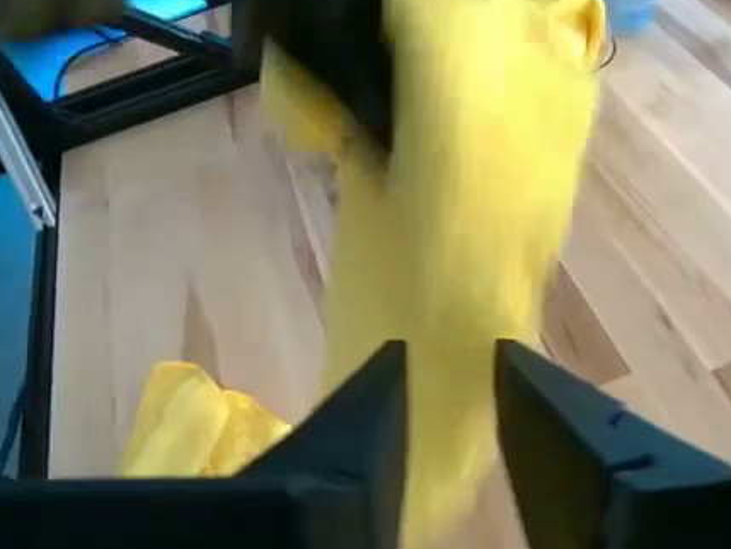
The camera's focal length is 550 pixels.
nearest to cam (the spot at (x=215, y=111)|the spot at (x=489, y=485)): the spot at (x=489, y=485)
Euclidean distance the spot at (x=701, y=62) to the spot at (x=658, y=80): 1.8 inches
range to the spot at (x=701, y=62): 19.5 inches
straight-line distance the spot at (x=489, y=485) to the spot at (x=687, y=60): 17.2 inches
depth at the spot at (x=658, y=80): 19.5 inches
